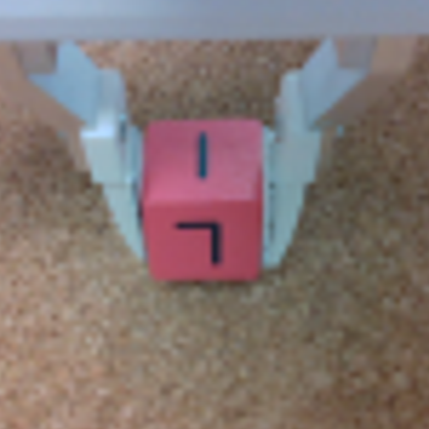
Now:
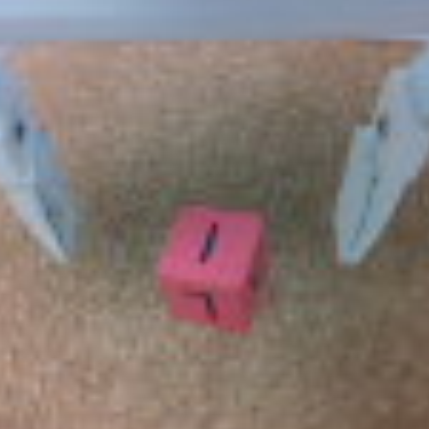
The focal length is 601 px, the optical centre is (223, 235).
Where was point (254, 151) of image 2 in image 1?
[183, 85]
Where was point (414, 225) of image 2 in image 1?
[365, 167]
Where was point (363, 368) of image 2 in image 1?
[297, 335]
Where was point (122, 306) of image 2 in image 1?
[16, 265]
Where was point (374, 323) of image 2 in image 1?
[313, 281]
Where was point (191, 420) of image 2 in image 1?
[88, 401]
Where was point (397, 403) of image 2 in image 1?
[336, 375]
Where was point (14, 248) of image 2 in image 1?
out of view
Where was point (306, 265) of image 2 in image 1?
hidden
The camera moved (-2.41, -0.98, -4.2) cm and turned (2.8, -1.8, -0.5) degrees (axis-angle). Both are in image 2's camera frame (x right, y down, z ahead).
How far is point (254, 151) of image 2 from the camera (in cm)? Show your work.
Same point in image 1: (183, 85)
Lens distortion: small
Corrected for the turn = (183, 85) rotated by (-2.8, 1.8, 0.5) degrees = (203, 116)
Parallax in x = 203 − 254 = -51 px
Pixels from centre = 203 − 223 = -20 px
Depth = (focal length × move right − pixels from centre × move ahead) / parallax = (601 × (-2.41) − (-20) × (-4.2)) / (-51) = (-1448.41 − 84) / (-51) = -1532.41 / (-51) = 30.0 cm
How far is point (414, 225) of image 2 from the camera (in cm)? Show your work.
Same point in image 1: (365, 167)
Lens distortion: small
Corrected for the turn = (365, 167) rotated by (-2.8, 1.8, 0.5) degrees = (385, 198)
Parallax in x = 385 − 414 = -29 px
Pixels from centre = 385 − 223 = 162 px
Depth = (focal length × move right − pixels from centre × move ahead) / parallax = (601 × (-2.41) − 162 × (-4.2)) / (-29) = (-1448.41 − (-680.4)) / (-29) = -768.01 / (-29) = 26.5 cm
